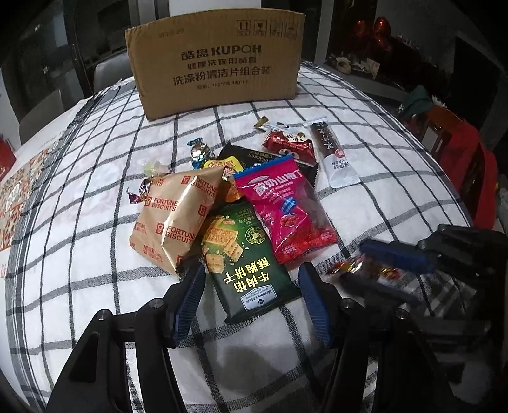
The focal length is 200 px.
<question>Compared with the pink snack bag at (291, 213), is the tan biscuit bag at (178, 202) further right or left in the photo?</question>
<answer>left</answer>
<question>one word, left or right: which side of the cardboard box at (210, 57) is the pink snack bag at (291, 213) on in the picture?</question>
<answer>right</answer>
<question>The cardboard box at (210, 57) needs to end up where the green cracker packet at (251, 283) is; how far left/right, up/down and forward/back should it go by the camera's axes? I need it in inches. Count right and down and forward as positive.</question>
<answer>(2.0, 9.5, -2.7)</answer>
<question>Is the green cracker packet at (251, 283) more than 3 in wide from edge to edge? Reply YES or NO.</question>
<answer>NO</answer>
